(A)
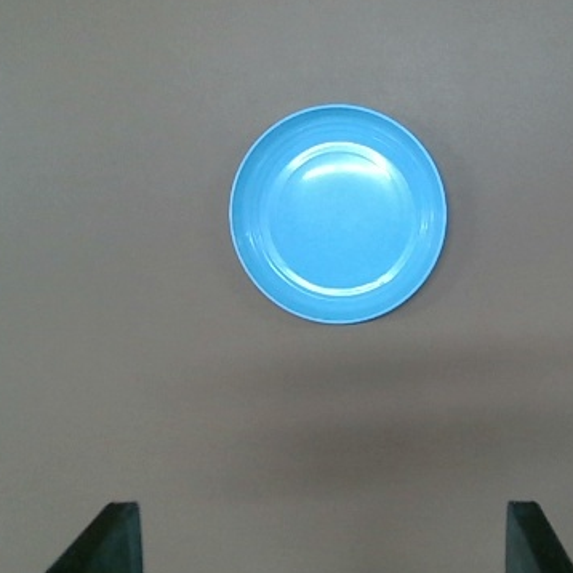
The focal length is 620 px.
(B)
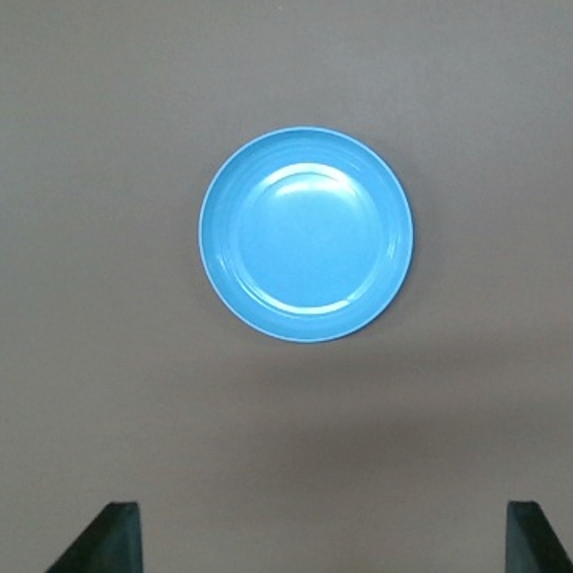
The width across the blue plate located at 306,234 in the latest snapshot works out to 19.9 cm.
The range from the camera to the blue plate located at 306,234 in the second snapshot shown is 58.6 cm.
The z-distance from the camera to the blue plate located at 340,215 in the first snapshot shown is 57.7 cm.
